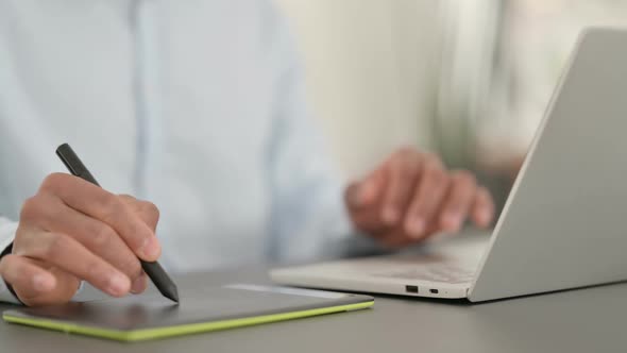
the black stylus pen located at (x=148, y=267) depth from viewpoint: 31.9 inches
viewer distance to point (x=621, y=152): 32.3 inches
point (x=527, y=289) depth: 33.8 inches
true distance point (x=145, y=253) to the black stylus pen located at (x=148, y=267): 0.4 inches
